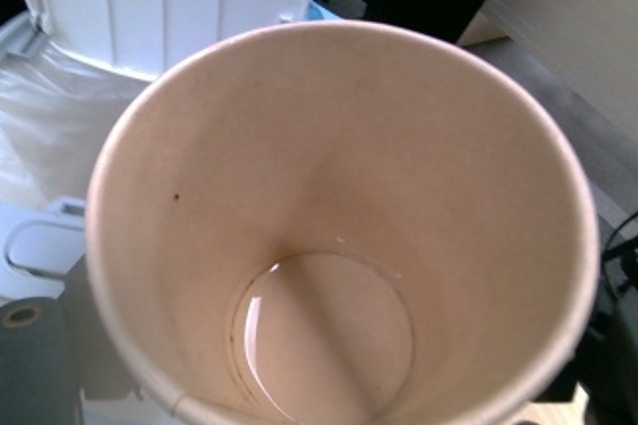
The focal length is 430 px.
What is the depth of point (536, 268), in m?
0.077
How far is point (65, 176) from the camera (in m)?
0.318
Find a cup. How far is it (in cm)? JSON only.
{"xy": [337, 207], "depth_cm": 15.2}
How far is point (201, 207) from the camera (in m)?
0.114
